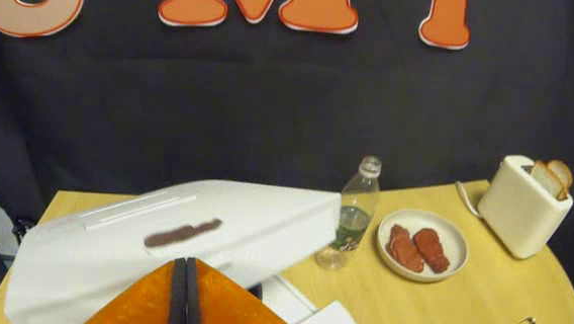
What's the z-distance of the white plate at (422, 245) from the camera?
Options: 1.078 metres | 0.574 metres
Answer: 0.574 metres
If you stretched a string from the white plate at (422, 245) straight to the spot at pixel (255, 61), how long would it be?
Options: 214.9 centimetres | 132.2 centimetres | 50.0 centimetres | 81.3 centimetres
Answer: 50.0 centimetres
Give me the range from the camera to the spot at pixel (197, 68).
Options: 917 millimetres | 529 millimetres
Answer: 529 millimetres
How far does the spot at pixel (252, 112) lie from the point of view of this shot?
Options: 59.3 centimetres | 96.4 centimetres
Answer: 59.3 centimetres
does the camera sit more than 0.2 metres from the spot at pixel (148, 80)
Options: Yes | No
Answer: Yes
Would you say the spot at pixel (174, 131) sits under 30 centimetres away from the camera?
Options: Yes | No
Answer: No
